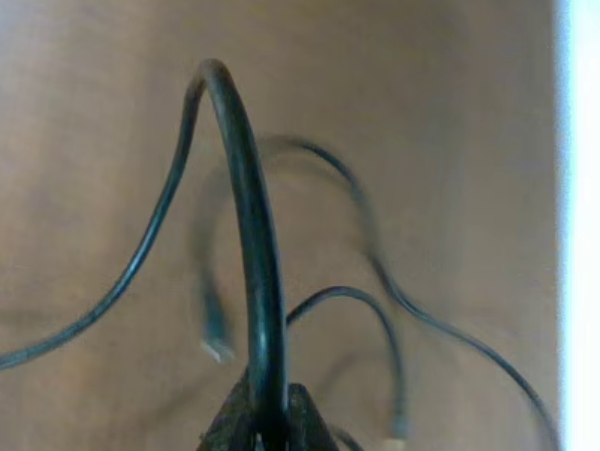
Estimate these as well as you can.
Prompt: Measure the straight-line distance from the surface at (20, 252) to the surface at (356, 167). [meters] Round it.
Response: About 0.24 meters.

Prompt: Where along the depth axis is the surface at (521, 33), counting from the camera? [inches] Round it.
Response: About 20 inches.

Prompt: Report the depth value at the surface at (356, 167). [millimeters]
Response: About 386 millimeters.

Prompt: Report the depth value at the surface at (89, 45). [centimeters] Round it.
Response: About 30 centimeters.

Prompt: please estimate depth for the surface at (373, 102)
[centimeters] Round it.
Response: About 40 centimeters.

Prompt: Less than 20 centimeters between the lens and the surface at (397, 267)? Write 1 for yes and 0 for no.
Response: 0

